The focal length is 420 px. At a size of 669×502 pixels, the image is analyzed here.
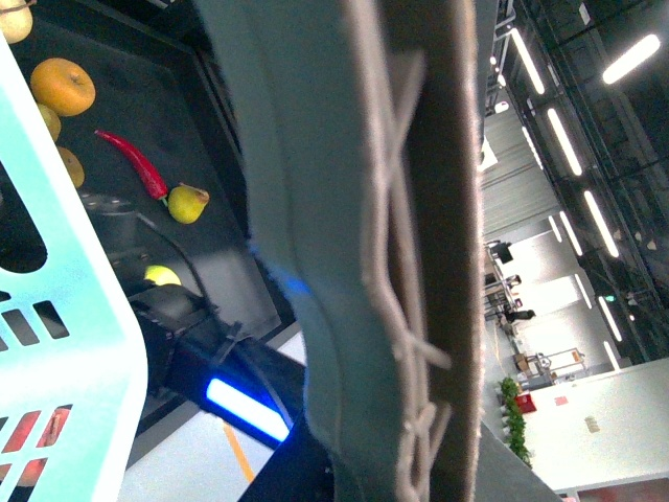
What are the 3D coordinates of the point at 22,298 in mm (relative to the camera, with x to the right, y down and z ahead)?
(-178, 25, 237)

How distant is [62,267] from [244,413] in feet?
0.531

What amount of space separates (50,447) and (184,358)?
0.361 ft

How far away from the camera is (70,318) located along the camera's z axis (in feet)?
0.788

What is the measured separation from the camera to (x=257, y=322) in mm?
885

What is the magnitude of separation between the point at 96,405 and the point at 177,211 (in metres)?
0.603

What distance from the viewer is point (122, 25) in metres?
0.790

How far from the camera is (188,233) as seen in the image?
818 mm

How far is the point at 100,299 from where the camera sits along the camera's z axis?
0.234 meters

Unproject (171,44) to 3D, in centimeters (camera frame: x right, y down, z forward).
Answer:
(-34.6, -45.3, 88.6)

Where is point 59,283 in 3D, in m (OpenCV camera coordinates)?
(-0.154, 0.016, 0.232)

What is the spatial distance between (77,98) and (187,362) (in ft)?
1.699

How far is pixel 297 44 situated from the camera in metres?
0.072

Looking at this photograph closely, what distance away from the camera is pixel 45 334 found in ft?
0.803

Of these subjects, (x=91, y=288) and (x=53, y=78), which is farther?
(x=53, y=78)

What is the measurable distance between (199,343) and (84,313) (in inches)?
3.97

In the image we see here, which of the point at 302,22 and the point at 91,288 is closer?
the point at 302,22

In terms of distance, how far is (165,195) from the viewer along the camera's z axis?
777 millimetres

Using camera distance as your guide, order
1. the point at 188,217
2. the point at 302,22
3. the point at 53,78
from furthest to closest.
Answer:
1. the point at 188,217
2. the point at 53,78
3. the point at 302,22

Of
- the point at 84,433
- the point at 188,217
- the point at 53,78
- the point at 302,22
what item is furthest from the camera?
the point at 188,217

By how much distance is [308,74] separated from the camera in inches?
2.89

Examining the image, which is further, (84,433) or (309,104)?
(84,433)

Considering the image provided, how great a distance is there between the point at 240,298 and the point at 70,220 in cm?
66.8
